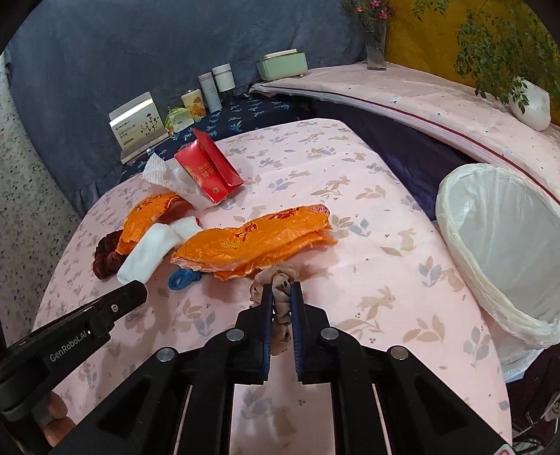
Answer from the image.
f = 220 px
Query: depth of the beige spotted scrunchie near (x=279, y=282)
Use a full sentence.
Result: Relative to the camera, the beige spotted scrunchie near (x=279, y=282) sits at a depth of 121 millimetres.
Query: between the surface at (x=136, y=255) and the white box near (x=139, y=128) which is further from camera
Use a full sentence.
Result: Of the pair the surface at (x=136, y=255) and the white box near (x=139, y=128), the one farther out is the white box near (x=139, y=128).
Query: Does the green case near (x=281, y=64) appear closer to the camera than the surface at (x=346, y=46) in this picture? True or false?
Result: True
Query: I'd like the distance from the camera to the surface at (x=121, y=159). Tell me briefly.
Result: The scene depth at the surface at (x=121, y=159) is 645 millimetres.
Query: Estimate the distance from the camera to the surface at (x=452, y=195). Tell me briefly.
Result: The surface at (x=452, y=195) is at a depth of 211 millimetres.
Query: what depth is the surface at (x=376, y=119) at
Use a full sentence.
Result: Along the camera's viewing axis, the surface at (x=376, y=119) is 554 millimetres out.
